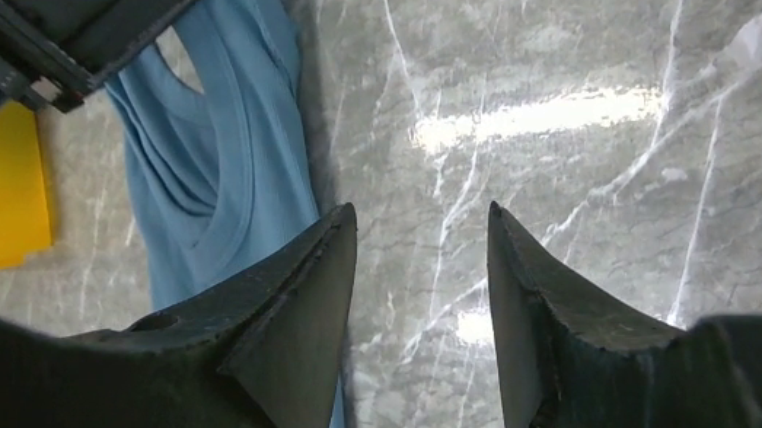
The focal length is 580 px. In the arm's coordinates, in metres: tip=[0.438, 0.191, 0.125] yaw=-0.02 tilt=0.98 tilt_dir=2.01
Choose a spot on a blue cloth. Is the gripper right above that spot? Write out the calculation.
Blue cloth: pixel (219, 185)
Spot straight below the gripper: (574, 186)
Error right in the picture ≈ -0.204 m
Error up in the picture ≈ -0.009 m
Picture right, in the arm's axes = (cos(yaw), sin(yaw)) = (cos(-0.02), sin(-0.02)) = (1.000, -0.020)
Picture up, in the arm's axes = (-sin(yaw), cos(yaw)) = (0.020, 1.000)
Move = error right · picture right + error up · picture up = -0.204 · (1.000, -0.020) + (-0.009) · (0.020, 1.000) = (-0.204, -0.005) m
New position = tip + move = (0.438, 0.191) + (-0.204, -0.005) = (0.234, 0.186) m
Distance to move = √((-0.204)² + (-0.005)²) = 0.204 m
Lined up (within 0.02 m)? 0.204 ≥ 0.02, so no
